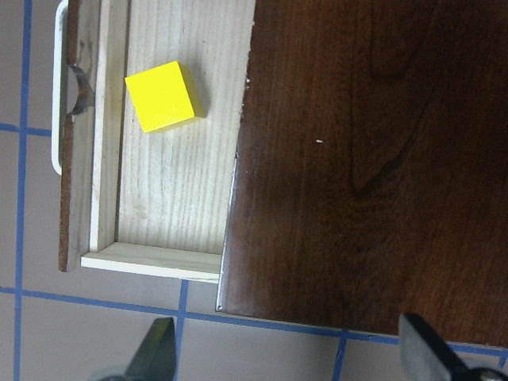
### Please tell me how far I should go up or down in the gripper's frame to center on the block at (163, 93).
It's 12.4 centimeters up.

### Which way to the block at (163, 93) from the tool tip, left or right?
Pretty sure it's left.

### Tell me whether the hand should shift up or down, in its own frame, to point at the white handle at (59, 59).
It's up in the gripper's frame.

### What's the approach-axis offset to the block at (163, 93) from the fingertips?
Around 17.4 centimeters to go.

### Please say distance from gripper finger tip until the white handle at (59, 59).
31.9 centimeters in a straight line.

